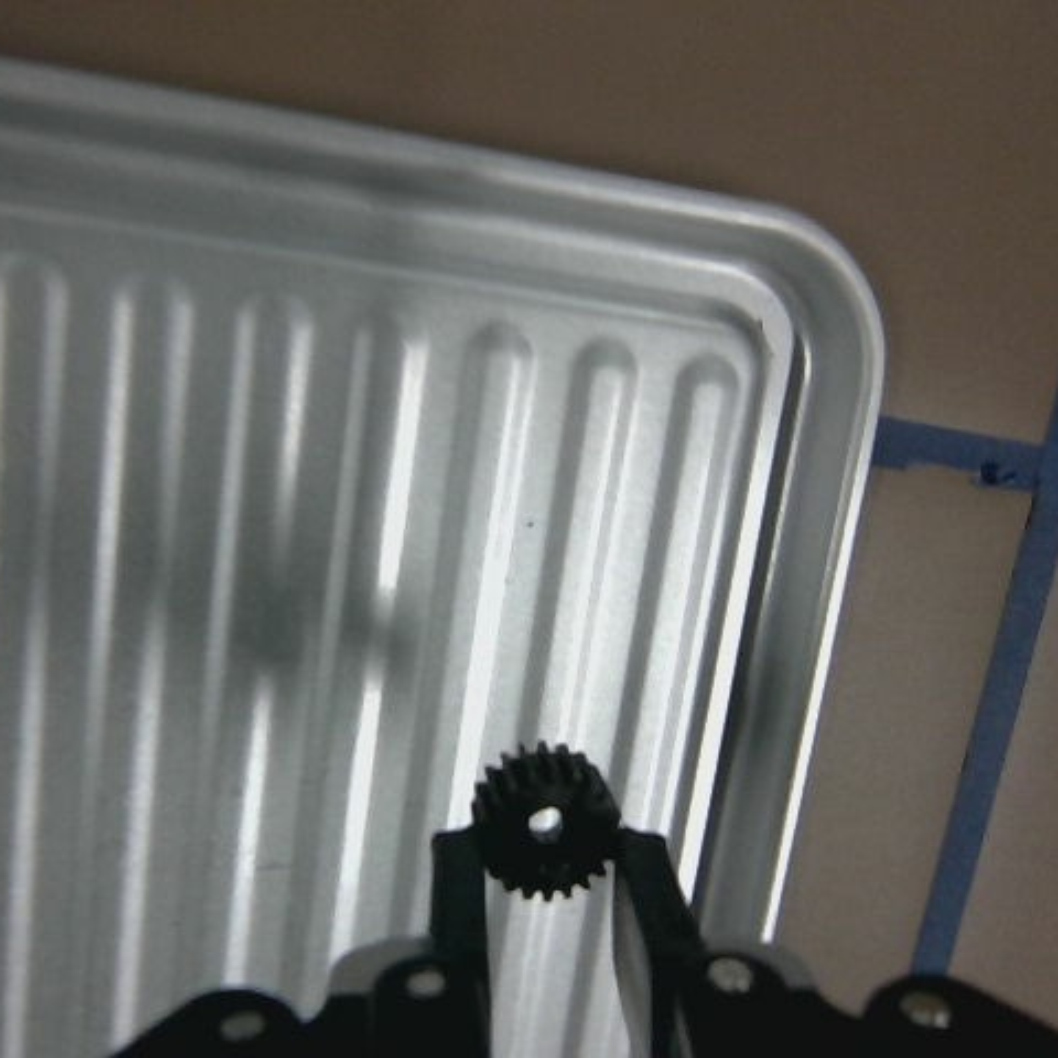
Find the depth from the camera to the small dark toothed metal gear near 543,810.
about 6.1in
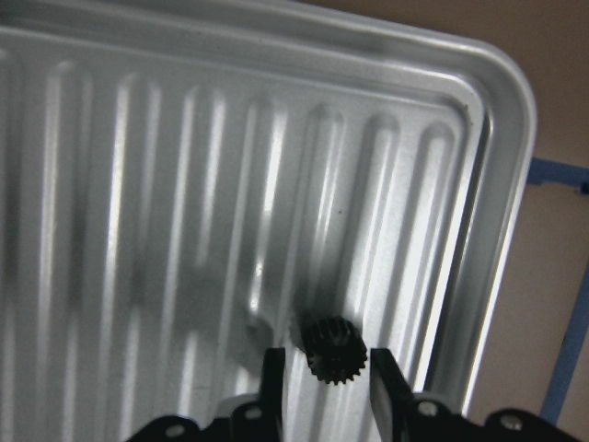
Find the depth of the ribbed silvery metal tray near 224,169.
about 5.7in
